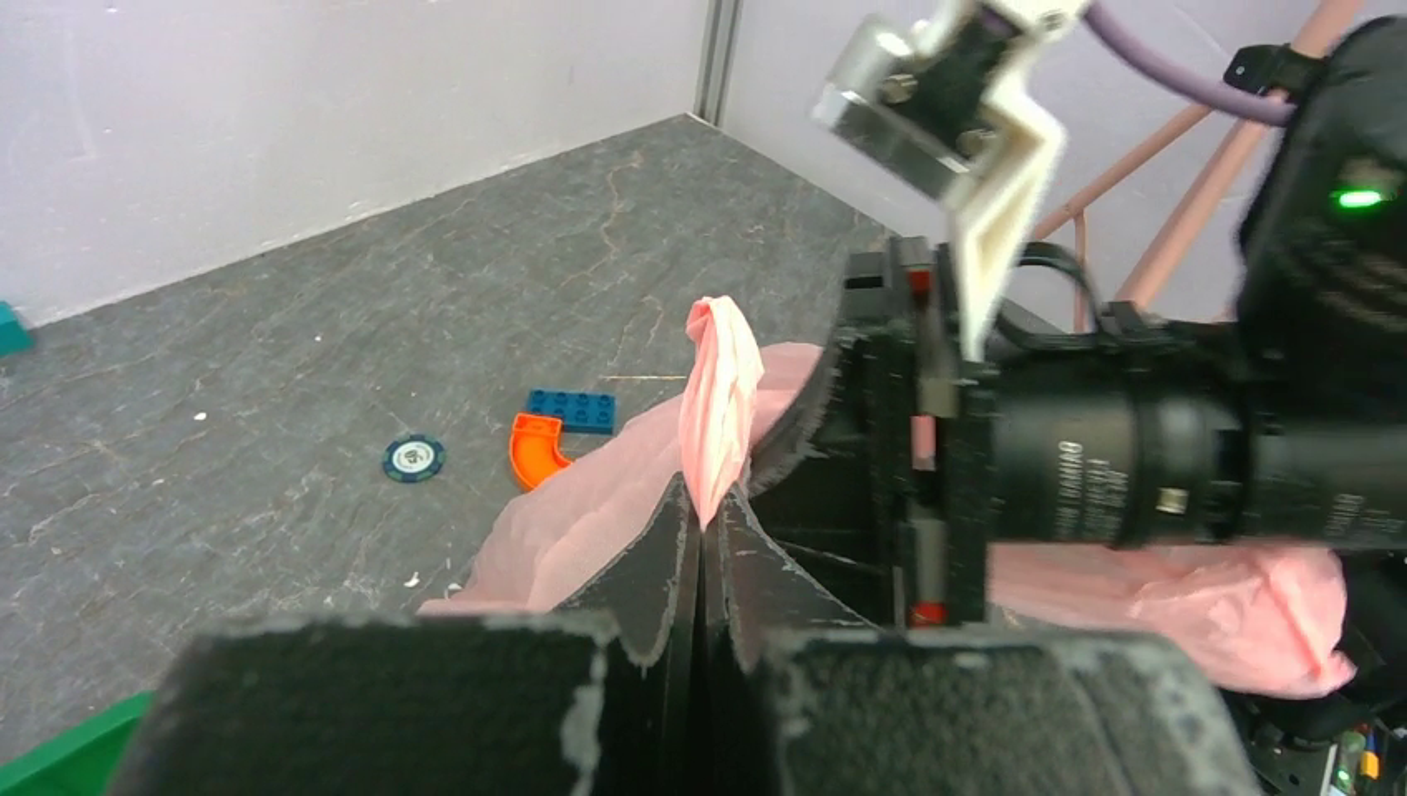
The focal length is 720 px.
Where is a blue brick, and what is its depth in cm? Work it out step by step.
Location: (583, 410)
Endpoints: (526, 409), (614, 415)
Size in pixels = sqrt((614 - 526)^2 + (415 - 409)^2) = 88 px
Physical size ≈ 6.3 cm
Distance from the camera = focal length * physical size / size in pixels = 720 * 6.3 / 88 = 51.5 cm
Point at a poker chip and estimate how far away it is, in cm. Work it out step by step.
Location: (412, 460)
Endpoints: (384, 458), (443, 458)
Size in pixels = 443 - 384 = 59 px
Physical size ≈ 3.9 cm
Distance from the camera = focal length * physical size / size in pixels = 720 * 3.9 / 59 = 47.6 cm
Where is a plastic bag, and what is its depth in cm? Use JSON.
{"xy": [1248, 604], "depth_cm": 18.9}
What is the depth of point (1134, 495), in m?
0.166
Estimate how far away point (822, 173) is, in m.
0.871
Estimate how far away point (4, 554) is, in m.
0.402
